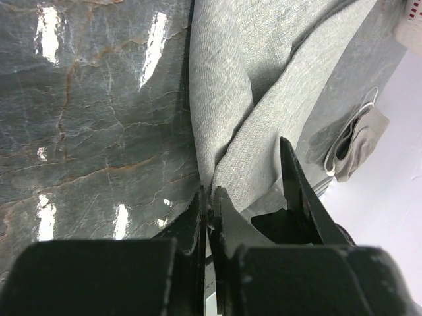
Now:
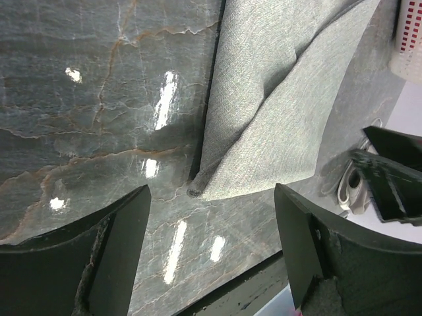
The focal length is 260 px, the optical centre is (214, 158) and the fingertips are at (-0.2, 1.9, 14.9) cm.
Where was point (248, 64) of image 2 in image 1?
[233, 73]
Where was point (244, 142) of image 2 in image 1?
[234, 155]
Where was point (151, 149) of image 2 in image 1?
[124, 164]
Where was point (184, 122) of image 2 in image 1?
[160, 132]
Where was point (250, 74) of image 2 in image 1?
[237, 81]
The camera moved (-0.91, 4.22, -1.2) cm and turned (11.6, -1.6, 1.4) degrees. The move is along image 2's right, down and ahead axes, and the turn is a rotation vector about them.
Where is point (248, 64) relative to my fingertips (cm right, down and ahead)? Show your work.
In image 1: (233, 73)
Lens distortion: small
Without the rotation = (233, 73) rotated by (-11.6, 1.6, -1.4) degrees = (238, 128)
Parallax in y = 128 − 64 = 64 px
Pixels from centre = 128 − 158 = -30 px
Depth = (focal length × move down − pixels from centre × move ahead) ÷ parallax = (260 × 4.22 − (-30) × (-1.2)) ÷ 64 = (1097.2 − 36) ÷ 64 = 1061.2 ÷ 64 = 16.6 cm
Right of the camera = (x − centre x) × depth ÷ focal length = (248 − 214) × 16.6 ÷ 260 = 2.2 cm
Down from the camera = (y − centre y) × depth ÷ focal length = (64 − 158) × 16.6 ÷ 260 = -6.0 cm
From the fingertips = (right, down, depth) − fingertips = (2.2, -6.0, 16.6) − (-0.2, 1.9, 14.9) = (2.4, -7.9, 1.7) cm
Between the fingers? no
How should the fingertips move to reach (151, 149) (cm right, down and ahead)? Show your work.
In image 1: (124, 164)
Lens distortion: small
Without the rotation = (124, 164) rotated by (-11.6, 1.6, -1.4) degrees = (131, 220)
Parallax in y = 220 − 149 = 71 px
Pixels from centre = 220 − 158 = 62 px
Depth = (focal length × move down − pixels from centre × move ahead) ÷ parallax = (260 × 4.22 − 62 × (-1.2)) ÷ 71 = (1097.2 − (-74.4)) ÷ 71 = 1171.6 ÷ 71 = 16.5 cm
Right of the camera = (x − centre x) × depth ÷ focal length = (151 − 214) × 16.5 ÷ 260 = -4.0 cm
Down from the camera = (y − centre y) × depth ÷ focal length = (149 − 158) × 16.5 ÷ 260 = -0.6 cm
From the fingertips = (right, down, depth) − fingertips = (-4.0, -0.6, 16.5) − (-0.2, 1.9, 14.9) = (-3.8, -2.5, 1.6) cm
Between the fingers? no
